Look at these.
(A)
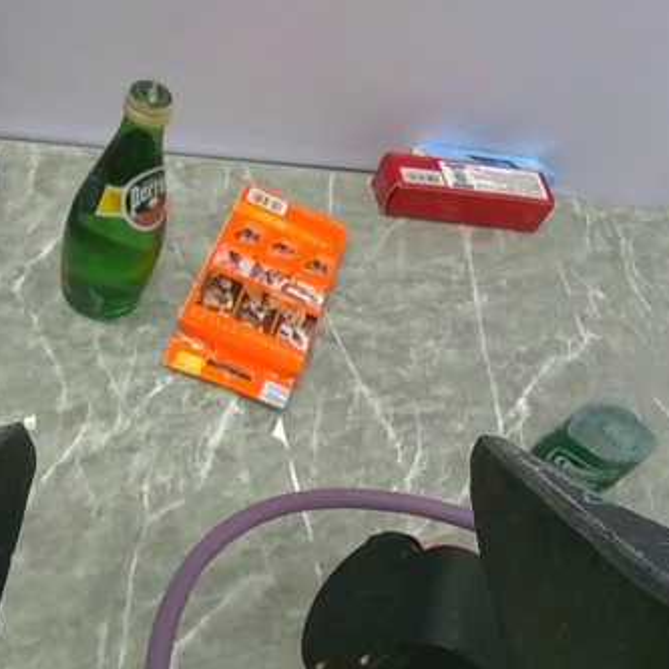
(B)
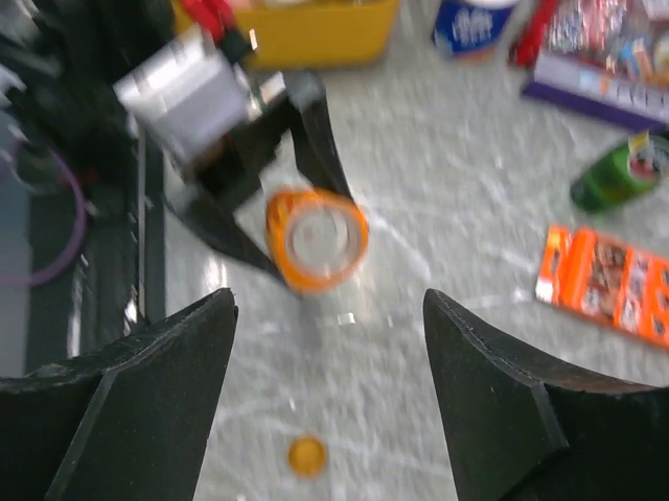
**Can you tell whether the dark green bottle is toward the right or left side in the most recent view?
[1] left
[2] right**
[2] right

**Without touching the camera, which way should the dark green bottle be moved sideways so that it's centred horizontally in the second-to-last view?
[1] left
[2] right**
[2] right

